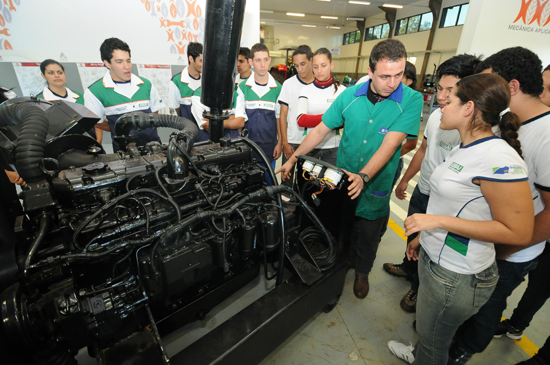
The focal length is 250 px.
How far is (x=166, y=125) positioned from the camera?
1.81 meters

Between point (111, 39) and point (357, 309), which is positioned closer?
point (357, 309)

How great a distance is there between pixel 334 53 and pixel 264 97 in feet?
15.2

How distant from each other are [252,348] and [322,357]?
557 mm

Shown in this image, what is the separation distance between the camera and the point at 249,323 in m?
1.25

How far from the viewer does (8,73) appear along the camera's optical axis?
2901mm

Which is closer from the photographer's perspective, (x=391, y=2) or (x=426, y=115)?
(x=426, y=115)

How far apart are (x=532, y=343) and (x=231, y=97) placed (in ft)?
8.63

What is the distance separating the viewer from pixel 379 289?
2067 millimetres

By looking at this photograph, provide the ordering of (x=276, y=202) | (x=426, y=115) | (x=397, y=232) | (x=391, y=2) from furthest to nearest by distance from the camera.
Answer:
(x=391, y=2), (x=426, y=115), (x=397, y=232), (x=276, y=202)

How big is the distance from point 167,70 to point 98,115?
1482mm

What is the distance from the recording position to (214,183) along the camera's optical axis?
142 centimetres

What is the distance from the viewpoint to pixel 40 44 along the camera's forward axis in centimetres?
292

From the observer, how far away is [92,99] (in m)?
2.50

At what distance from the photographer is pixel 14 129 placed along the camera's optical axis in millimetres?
1744

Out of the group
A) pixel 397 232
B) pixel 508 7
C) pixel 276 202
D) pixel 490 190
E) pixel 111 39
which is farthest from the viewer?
pixel 508 7

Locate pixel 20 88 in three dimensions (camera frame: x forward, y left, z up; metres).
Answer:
(2.99, 3.03, 1.13)

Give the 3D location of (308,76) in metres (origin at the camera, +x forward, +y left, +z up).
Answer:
(2.80, -0.38, 1.18)

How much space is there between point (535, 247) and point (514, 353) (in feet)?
3.05

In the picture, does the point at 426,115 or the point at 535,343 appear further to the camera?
the point at 426,115

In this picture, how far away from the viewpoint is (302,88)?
270cm

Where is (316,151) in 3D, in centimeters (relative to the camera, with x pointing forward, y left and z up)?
(272, -44, 34)

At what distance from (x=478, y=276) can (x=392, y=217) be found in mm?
2213
